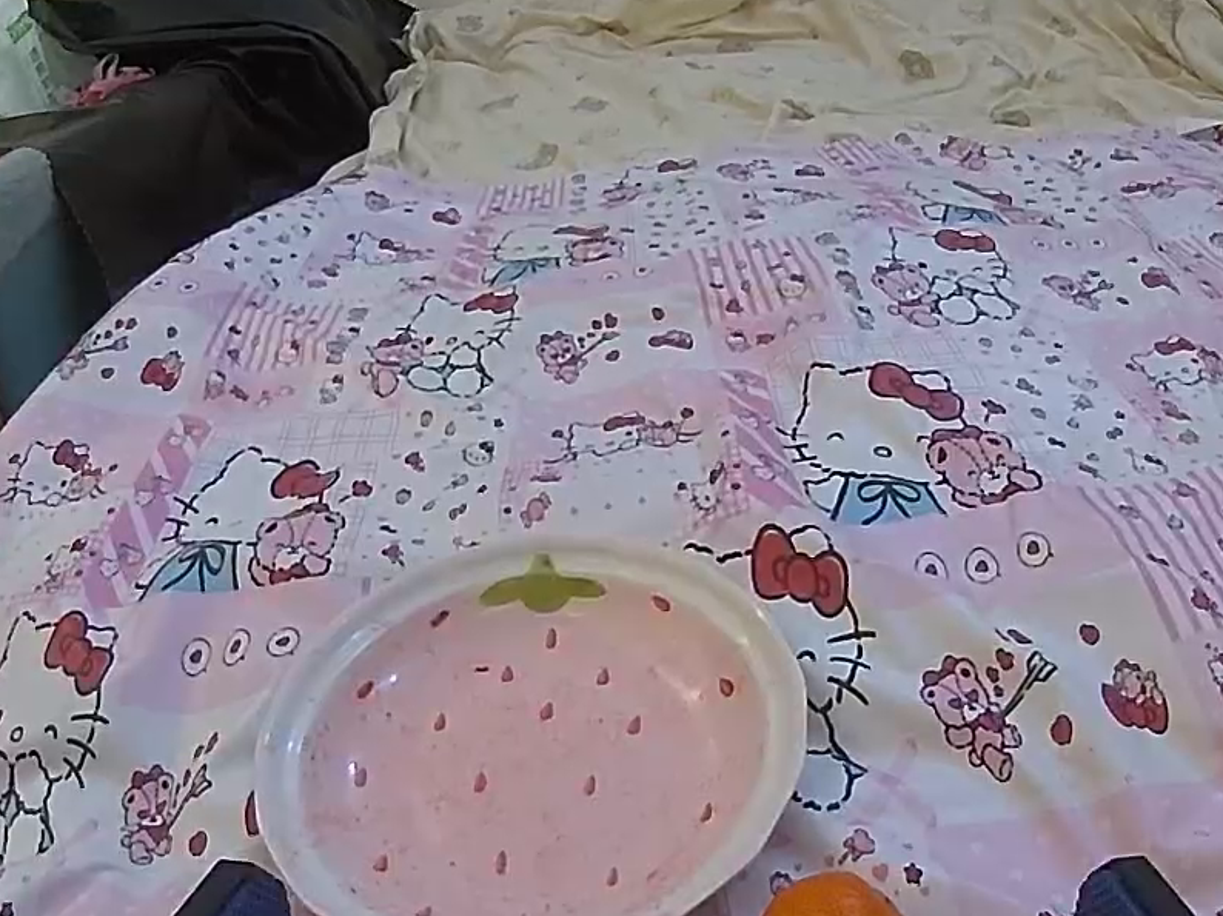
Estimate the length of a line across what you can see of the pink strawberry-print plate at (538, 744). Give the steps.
Real size: about 19.6 cm
Edges: (264, 836), (799, 672)
Apparent size = sqrt((799 - 264)^2 + (836 - 672)^2) = 560 px
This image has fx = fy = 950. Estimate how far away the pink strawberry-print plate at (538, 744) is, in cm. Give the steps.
Distance from the camera = focal length * real size / apparent size = 950 * 19.6 / 560 = 33.2 cm
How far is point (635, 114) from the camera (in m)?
1.017
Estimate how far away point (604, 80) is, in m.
1.130
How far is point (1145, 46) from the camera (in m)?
1.039
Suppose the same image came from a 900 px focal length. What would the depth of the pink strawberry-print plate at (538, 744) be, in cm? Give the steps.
Distance from the camera = focal length * real size / apparent size = 900 * 19.6 / 560 = 31.5 cm
